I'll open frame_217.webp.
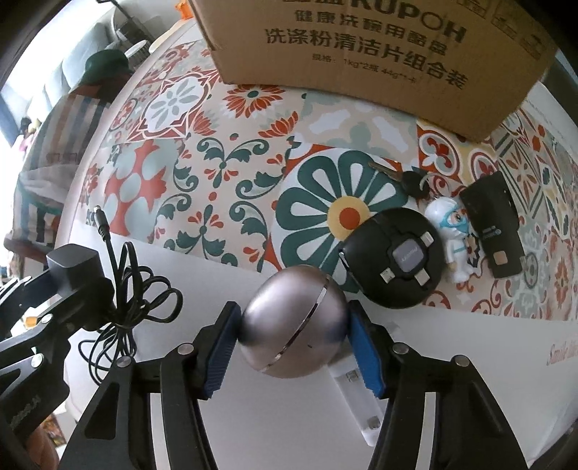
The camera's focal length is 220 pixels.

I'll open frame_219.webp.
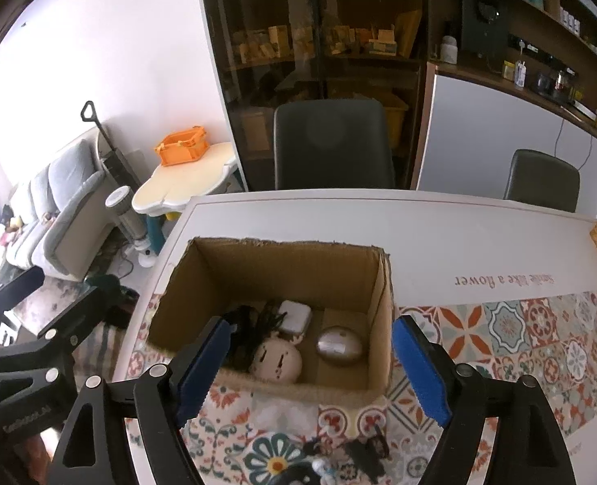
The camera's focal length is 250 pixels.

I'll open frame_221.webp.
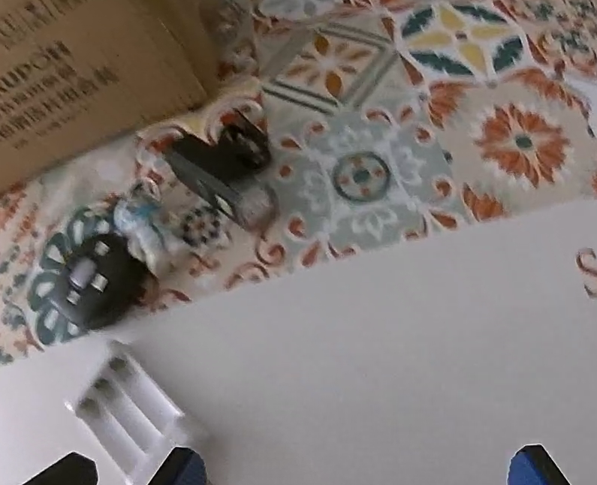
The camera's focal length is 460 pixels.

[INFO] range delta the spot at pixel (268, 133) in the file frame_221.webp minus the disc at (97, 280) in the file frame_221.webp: 4.6 cm
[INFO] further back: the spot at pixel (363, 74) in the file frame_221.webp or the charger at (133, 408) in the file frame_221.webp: The spot at pixel (363, 74) in the file frame_221.webp
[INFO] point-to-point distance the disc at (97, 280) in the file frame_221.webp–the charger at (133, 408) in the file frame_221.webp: 6.9 cm
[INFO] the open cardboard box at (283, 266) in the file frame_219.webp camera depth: 30.0 cm
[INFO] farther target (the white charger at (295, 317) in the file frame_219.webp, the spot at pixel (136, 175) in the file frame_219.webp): The spot at pixel (136, 175) in the file frame_219.webp
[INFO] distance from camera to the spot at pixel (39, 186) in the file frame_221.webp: 32.4 cm
